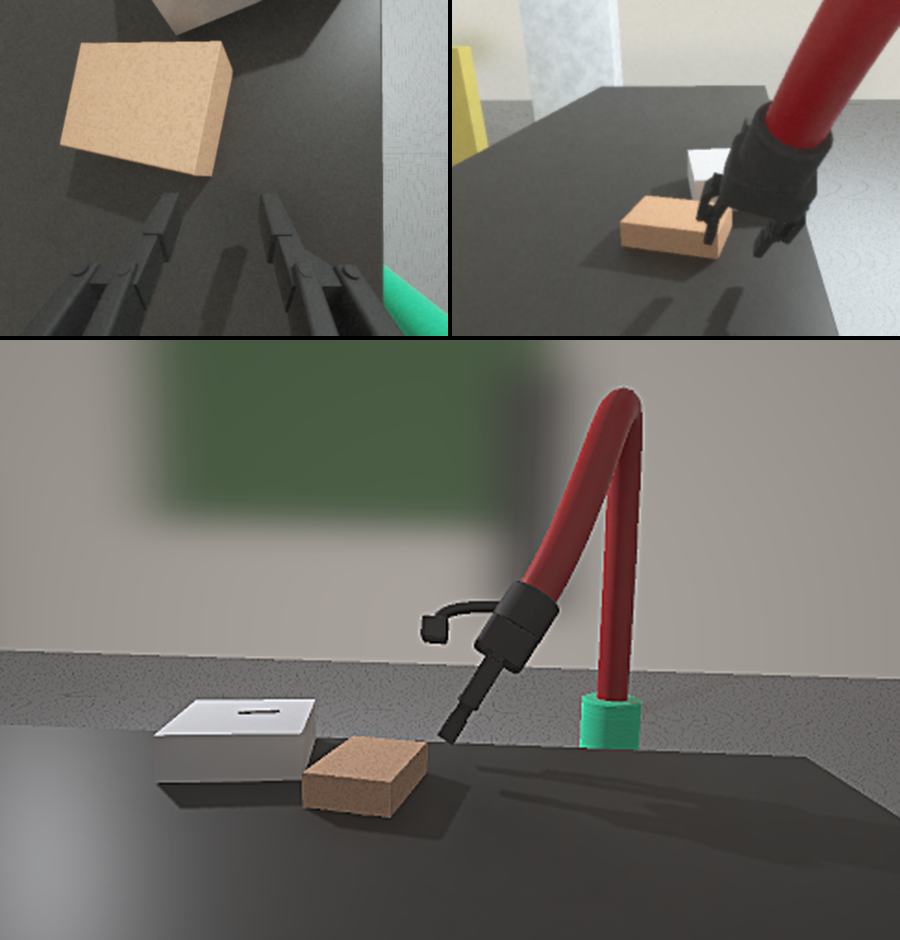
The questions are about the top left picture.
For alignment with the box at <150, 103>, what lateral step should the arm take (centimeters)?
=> left: 5.0 centimeters
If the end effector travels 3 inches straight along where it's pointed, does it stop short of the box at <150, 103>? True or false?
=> false
